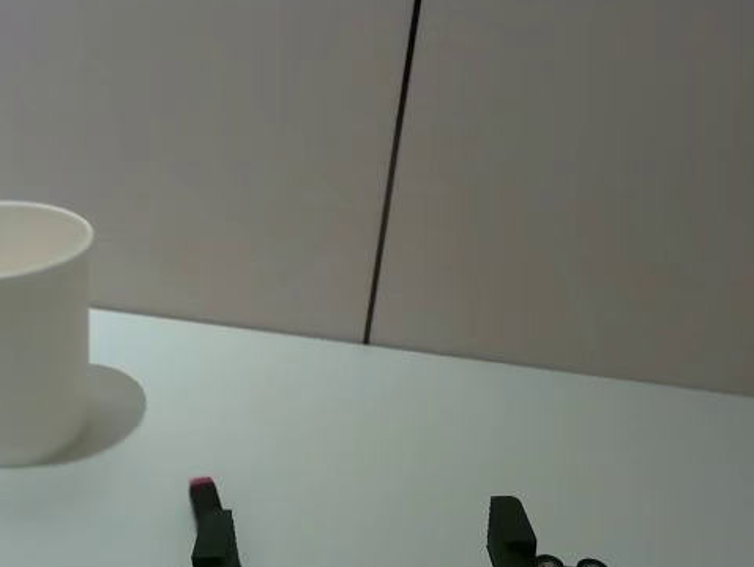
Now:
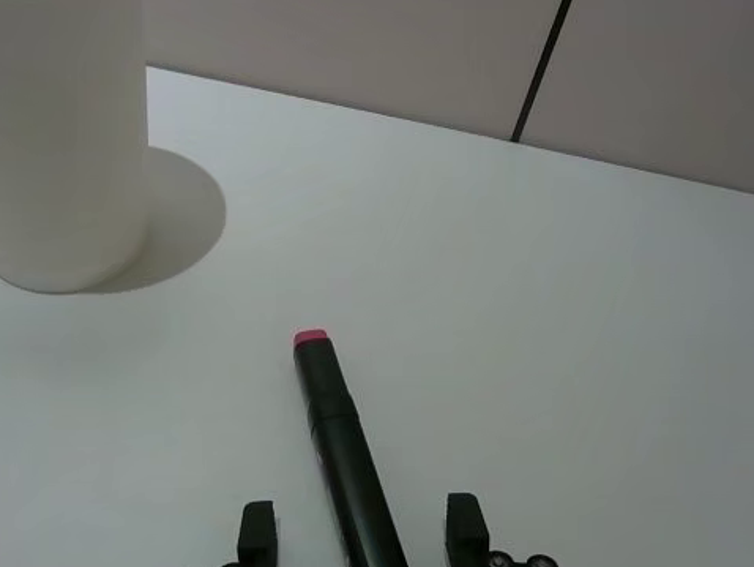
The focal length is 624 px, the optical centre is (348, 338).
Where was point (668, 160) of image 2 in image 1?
[469, 348]
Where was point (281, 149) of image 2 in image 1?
[187, 359]
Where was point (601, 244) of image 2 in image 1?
[415, 407]
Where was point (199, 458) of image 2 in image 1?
out of view
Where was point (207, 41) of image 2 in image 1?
[134, 289]
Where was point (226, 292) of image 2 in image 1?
[142, 458]
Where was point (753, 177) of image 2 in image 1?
[530, 355]
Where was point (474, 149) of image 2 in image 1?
[326, 350]
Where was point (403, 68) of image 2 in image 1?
[274, 299]
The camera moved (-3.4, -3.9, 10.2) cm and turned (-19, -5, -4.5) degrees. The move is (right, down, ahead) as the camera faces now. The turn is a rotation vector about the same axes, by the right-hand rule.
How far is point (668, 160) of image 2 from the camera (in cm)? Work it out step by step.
In image 1: (469, 348)
Lens distortion: small
Without the rotation = (469, 348) rotated by (19, 5, 4.5) degrees = (542, 145)
Parallax in x = 542 - 668 = -126 px
Pixels from centre = 542 - 348 = 194 px
Depth = (focal length * move right - pixels from centre * move ahead) / parallax = (624 * (-3.4) - 194 * 10.2) / (-126) = (-2121.6 - 1978.8) / (-126) = -4100.4 / (-126) = 32.5 cm
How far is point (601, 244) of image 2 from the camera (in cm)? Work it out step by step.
In image 1: (415, 407)
Lens distortion: small
Without the rotation = (415, 407) rotated by (19, 5, 4.5) degrees = (475, 205)
Parallax in x = 475 - 601 = -126 px
Pixels from centre = 475 - 348 = 127 px
Depth = (focal length * move right - pixels from centre * move ahead) / parallax = (624 * (-3.4) - 127 * 10.2) / (-126) = (-2121.6 - 1295.4) / (-126) = -3417 / (-126) = 27.1 cm
